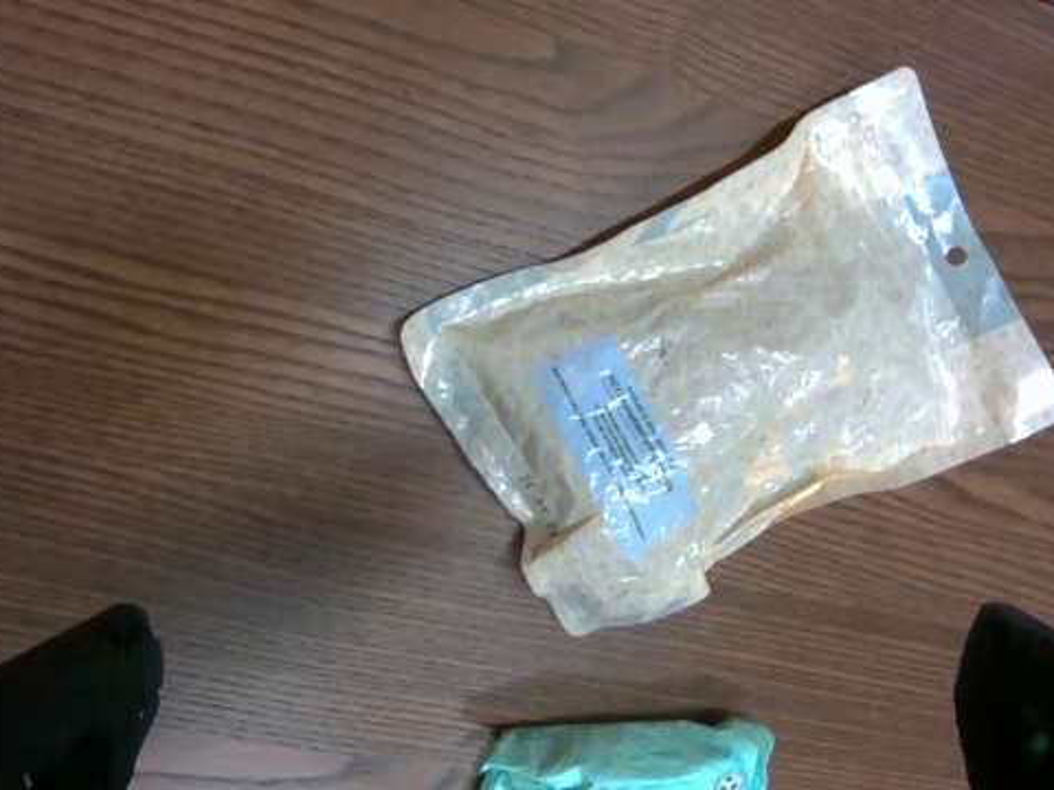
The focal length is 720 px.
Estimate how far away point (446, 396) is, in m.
0.264
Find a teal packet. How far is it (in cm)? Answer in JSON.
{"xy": [646, 755], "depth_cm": 27.4}
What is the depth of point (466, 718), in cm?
27.9
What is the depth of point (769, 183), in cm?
27.6
